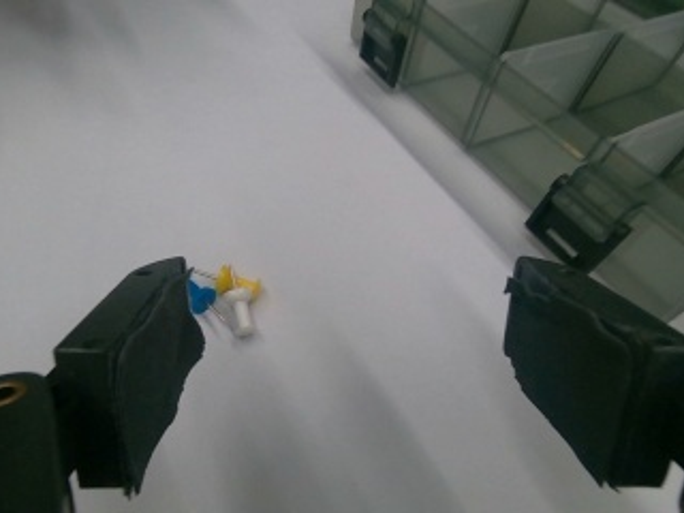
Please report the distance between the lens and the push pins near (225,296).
Its depth is about 14.2 centimeters.
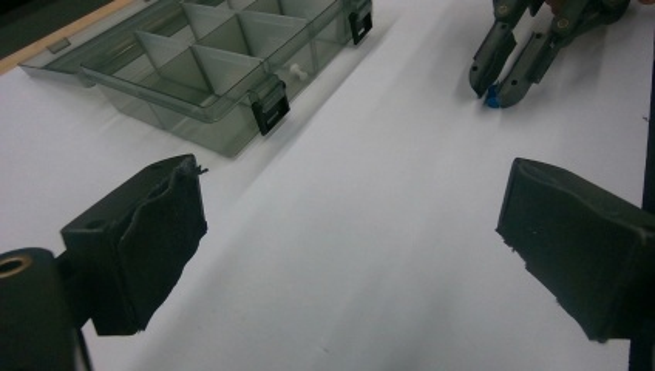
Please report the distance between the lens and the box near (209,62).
Its depth is about 22.4 centimeters.
